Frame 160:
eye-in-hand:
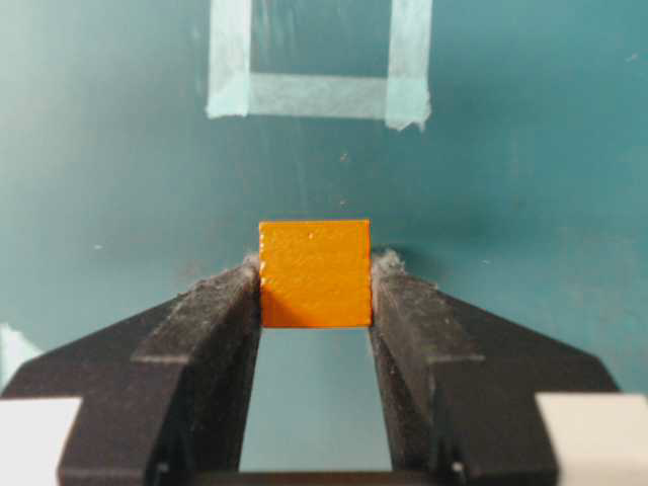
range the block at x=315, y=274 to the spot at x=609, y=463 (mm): 87
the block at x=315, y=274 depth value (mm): 152
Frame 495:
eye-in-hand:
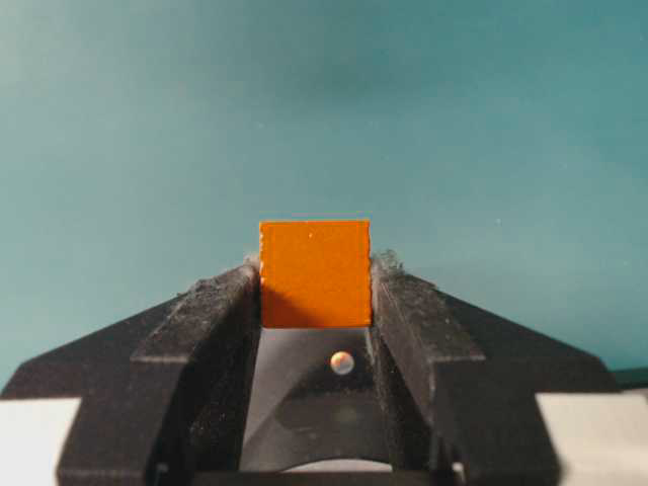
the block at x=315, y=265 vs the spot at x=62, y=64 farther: spot at x=62, y=64
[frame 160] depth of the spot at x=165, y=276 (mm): 193
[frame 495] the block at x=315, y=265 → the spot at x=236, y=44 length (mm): 204
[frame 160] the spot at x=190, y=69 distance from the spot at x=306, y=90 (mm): 34
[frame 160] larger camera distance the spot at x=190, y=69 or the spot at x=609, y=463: spot at x=190, y=69
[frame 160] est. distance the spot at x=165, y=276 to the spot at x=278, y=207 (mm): 39
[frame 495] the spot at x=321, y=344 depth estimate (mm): 309
